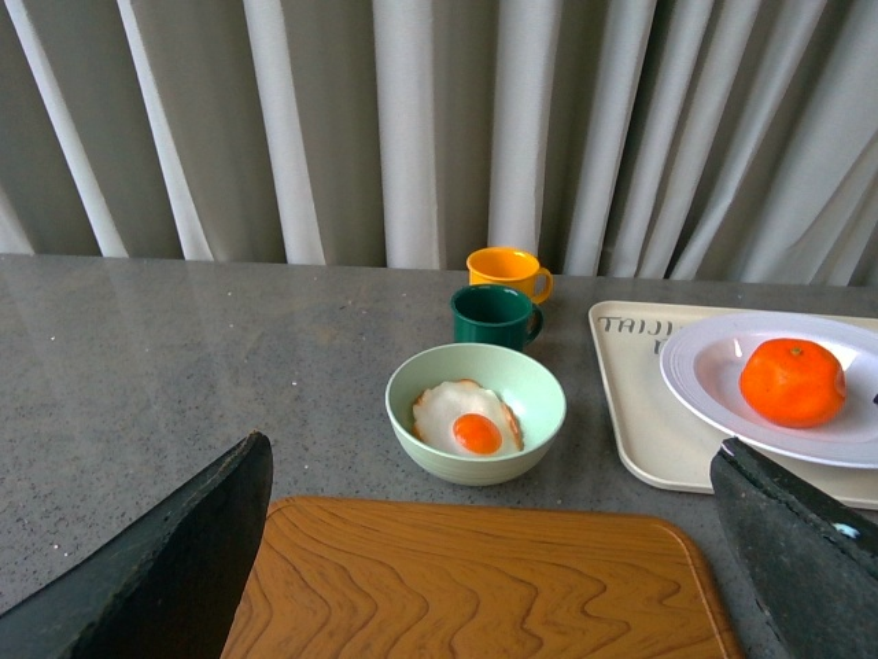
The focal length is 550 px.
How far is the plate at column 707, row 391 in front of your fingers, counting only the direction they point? 31.1 centimeters
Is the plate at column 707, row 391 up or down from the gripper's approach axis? down
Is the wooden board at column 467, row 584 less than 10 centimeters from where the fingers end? no
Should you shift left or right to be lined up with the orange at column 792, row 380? right
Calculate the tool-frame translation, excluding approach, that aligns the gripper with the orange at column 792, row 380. right 26.3 centimeters and down 16.7 centimeters
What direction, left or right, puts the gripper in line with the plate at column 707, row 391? right
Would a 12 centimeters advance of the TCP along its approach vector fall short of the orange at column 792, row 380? yes
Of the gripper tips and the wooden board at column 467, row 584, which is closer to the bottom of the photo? the wooden board at column 467, row 584
